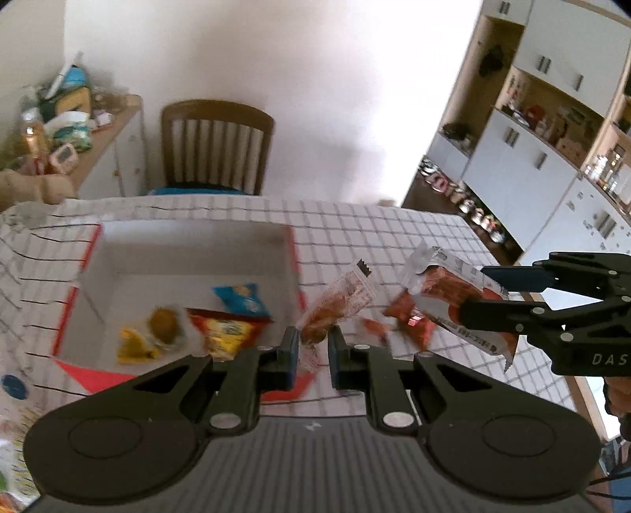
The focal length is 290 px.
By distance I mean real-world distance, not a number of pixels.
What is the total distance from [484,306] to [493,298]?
0.02 m

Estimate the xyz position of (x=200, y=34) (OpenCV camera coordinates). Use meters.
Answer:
(-0.381, -0.781, 0.730)

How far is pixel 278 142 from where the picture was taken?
3.708ft

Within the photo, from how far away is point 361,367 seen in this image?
9.2 cm

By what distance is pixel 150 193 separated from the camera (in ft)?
3.29

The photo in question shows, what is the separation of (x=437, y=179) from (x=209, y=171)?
221.8cm

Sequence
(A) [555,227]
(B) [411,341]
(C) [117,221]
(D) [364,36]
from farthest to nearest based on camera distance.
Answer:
1. (A) [555,227]
2. (D) [364,36]
3. (B) [411,341]
4. (C) [117,221]

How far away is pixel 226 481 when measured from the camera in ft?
0.13

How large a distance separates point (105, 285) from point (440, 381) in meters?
0.41

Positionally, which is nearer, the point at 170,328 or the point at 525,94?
the point at 170,328

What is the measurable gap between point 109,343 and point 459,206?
2702 mm

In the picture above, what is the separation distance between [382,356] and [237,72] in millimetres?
1100

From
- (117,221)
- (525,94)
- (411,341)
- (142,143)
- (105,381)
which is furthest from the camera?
(525,94)

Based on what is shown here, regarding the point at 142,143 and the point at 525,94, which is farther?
the point at 525,94

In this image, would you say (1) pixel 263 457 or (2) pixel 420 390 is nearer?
(1) pixel 263 457

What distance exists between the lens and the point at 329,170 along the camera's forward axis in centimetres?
127.8

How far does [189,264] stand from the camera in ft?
1.33

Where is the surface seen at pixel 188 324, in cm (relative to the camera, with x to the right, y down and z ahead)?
(-16.7, 8.2, 36.9)

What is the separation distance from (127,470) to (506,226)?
8.433 ft

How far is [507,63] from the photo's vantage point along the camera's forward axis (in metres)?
1.89

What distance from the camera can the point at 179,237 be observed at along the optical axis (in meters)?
0.37

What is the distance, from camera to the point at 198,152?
1041mm

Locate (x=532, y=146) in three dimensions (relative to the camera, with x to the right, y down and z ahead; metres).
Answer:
(1.665, -0.880, 1.640)
